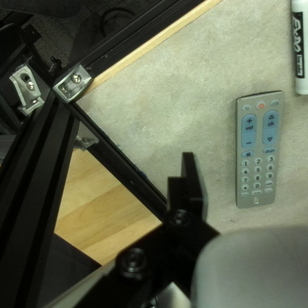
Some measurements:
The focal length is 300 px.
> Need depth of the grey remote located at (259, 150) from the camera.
around 33.6 centimetres
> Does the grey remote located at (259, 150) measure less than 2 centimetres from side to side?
no
